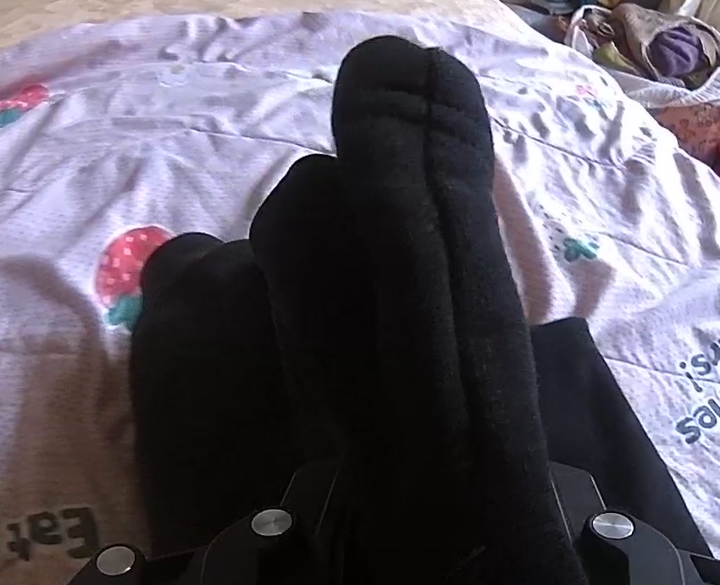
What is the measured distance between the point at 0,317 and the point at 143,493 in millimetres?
140

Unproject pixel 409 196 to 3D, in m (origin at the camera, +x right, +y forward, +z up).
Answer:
(0.009, 0.093, 0.017)

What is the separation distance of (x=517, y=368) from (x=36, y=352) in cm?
24.6

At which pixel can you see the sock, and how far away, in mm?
[424,305], 85 mm

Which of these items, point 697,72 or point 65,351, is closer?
point 65,351

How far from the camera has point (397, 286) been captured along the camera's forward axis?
88 millimetres

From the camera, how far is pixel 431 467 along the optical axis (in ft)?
0.250

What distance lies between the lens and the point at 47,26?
51.0 centimetres

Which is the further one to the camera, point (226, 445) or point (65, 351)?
point (65, 351)

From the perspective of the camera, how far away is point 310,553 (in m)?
0.075

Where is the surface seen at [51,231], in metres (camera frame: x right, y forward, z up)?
(-0.192, 0.281, 0.038)

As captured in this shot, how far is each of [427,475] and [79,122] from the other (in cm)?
40.2

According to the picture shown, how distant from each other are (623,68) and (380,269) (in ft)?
4.566

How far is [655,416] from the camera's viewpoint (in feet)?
0.841

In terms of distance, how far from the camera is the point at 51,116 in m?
0.358

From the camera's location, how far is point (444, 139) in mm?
99

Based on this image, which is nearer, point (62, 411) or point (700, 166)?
point (62, 411)

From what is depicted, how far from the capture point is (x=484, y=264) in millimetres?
88
